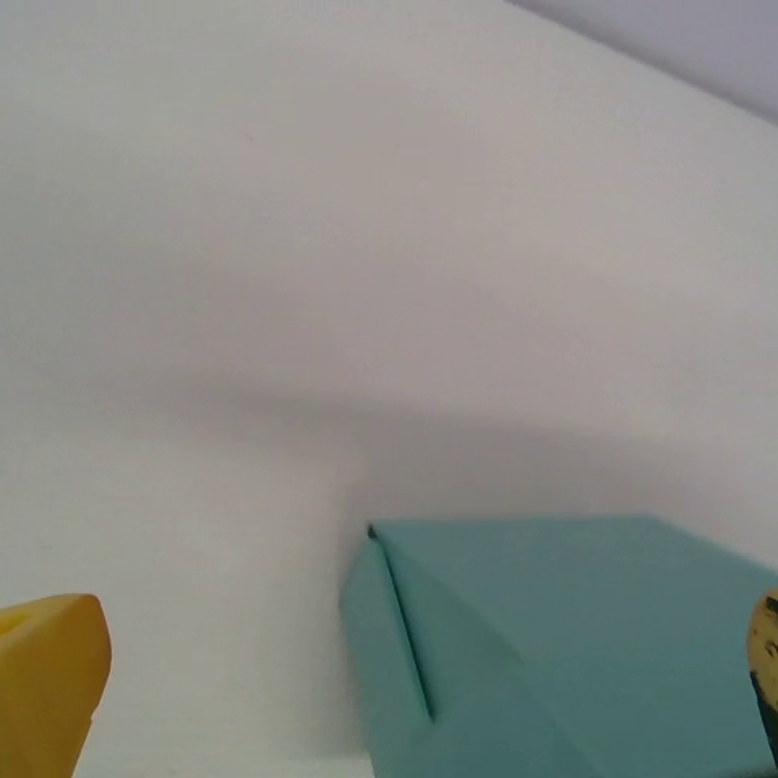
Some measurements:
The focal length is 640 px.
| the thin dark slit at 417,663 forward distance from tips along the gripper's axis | 3 inches |
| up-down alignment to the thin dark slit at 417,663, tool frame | down: 4 inches |
